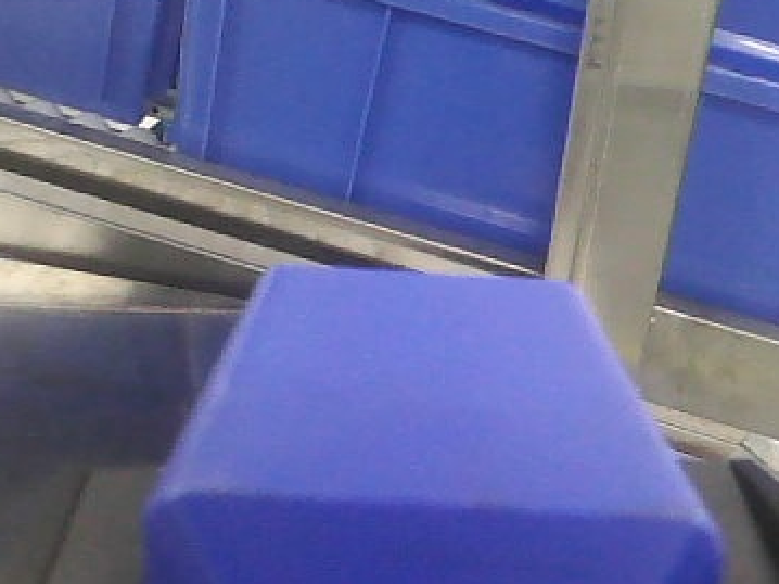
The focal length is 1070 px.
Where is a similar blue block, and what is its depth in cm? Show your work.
Location: (432, 541)
Opposite edges: (146, 535), (714, 535)
Size in pixels = 714 - 146 = 568 px
True size ≈ 3.9 cm
Depth = focal length * true size / size in pixels = 1070 * 3.9 / 568 = 7.3 cm
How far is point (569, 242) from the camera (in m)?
0.602
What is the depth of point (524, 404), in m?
0.088
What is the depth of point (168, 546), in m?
0.073
